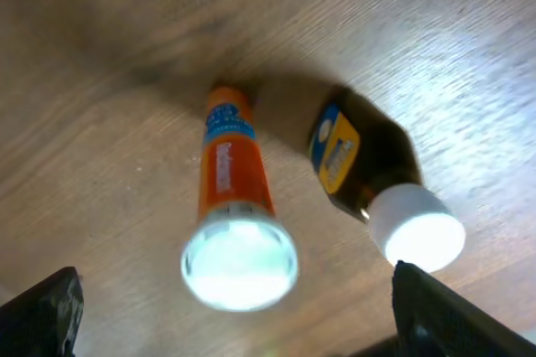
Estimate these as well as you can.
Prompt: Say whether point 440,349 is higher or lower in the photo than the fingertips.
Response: Lower.

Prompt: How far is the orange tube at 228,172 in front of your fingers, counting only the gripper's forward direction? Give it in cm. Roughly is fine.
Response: 4cm.

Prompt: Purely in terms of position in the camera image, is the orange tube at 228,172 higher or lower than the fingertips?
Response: Higher.

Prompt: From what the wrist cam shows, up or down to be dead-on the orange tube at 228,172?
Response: Up.

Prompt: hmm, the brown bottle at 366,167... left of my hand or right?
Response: Right.

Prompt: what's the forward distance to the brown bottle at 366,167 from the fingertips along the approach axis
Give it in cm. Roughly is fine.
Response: 7cm.

